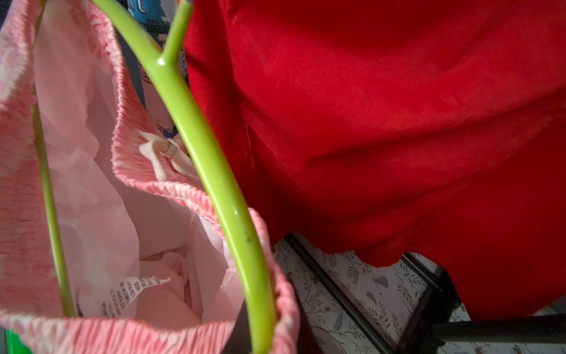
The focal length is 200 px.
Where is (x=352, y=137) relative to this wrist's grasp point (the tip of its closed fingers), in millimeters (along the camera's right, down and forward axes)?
(60, -77, 58)

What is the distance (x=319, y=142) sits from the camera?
163mm

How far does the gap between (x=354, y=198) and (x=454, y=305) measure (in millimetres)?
316

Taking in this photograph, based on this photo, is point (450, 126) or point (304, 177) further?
point (304, 177)

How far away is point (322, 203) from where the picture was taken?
0.805ft

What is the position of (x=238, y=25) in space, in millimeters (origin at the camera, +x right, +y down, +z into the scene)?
(-23, -88, 126)

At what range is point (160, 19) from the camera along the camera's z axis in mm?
181

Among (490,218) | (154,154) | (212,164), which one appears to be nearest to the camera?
(212,164)

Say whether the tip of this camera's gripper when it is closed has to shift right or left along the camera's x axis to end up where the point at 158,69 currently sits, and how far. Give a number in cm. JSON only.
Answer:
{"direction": "left", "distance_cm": 4.0}

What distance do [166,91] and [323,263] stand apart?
40.3 centimetres

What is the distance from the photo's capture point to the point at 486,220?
0.244 metres

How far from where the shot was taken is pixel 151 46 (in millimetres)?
71

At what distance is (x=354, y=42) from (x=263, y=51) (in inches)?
2.31

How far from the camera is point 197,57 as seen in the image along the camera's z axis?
14.8 cm

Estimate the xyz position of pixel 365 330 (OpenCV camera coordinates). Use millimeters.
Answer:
(146, 235, 318)

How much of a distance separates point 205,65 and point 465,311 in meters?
0.568

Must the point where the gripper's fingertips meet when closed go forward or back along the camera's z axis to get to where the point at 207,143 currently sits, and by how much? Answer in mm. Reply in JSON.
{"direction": "back", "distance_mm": 32}

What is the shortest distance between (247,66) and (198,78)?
0.043 metres

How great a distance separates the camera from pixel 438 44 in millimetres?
124

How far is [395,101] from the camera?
0.450 feet

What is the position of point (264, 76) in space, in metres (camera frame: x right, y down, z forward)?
(-0.007, -0.066, 0.143)

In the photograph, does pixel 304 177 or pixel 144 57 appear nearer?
pixel 144 57

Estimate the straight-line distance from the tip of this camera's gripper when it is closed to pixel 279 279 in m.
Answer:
0.030

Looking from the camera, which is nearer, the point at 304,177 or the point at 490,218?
the point at 304,177

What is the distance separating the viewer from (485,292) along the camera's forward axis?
26.4cm

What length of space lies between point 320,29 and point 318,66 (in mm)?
20

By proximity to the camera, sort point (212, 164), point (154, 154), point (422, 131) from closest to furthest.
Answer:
point (212, 164) < point (154, 154) < point (422, 131)
